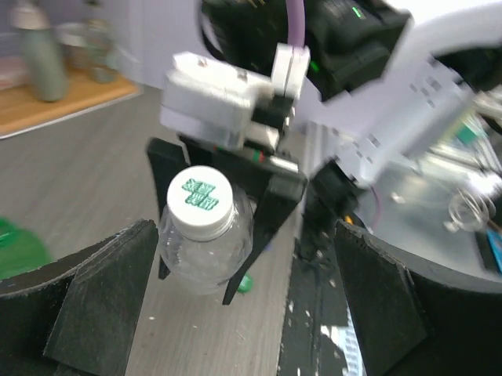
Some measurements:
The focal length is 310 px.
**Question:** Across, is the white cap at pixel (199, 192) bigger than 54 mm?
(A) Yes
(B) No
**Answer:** (B)

